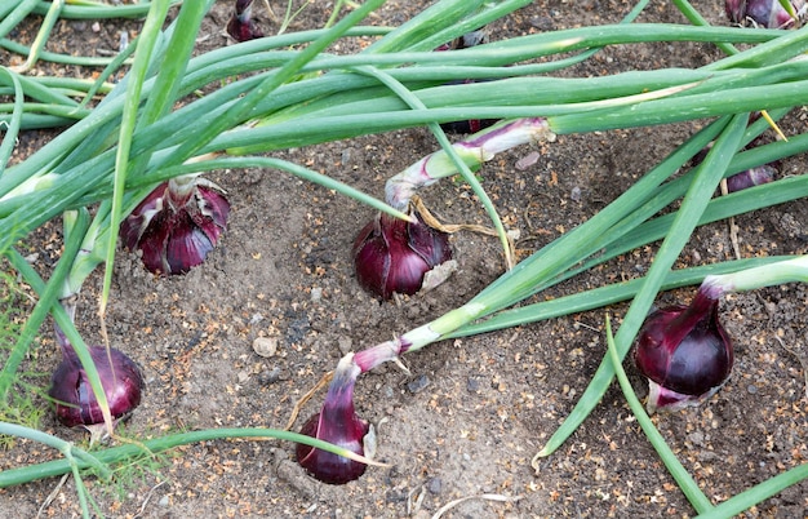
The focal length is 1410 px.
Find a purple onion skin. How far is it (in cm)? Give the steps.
Pixel: (684, 351)
Edges: (669, 406), (702, 293)
Apparent span = √((702 − 669)² + (406 − 293)²) = 118 px
True span ≈ 8.5 cm
Distance = focal length × true span / apparent span = 1410 × 8.5 / 118 = 101.6 cm
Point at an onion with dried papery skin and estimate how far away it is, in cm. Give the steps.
Pixel: (336, 431)
Edges: (328, 483), (349, 355)
Apparent span = √((349 − 328)² + (483 − 355)²) = 130 px
True span ≈ 9.3 cm
Distance = focal length × true span / apparent span = 1410 × 9.3 / 130 = 100.9 cm
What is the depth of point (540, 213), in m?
1.158
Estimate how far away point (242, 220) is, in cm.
116.3
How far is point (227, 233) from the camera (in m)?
1.154
